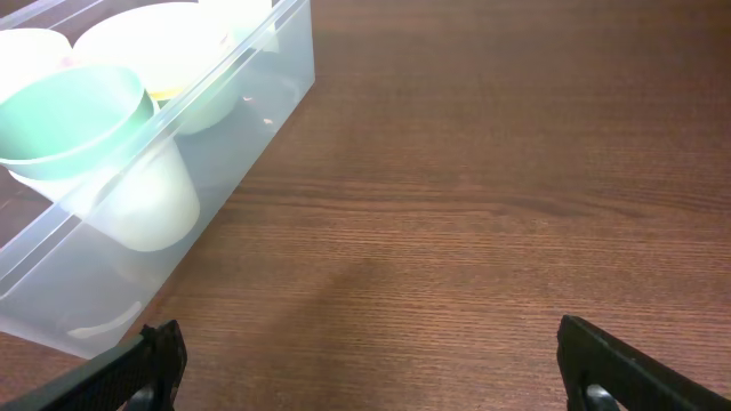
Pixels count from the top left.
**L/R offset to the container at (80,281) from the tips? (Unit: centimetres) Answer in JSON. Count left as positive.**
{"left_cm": 13.7}

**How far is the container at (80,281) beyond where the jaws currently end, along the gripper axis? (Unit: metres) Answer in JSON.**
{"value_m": 0.074}

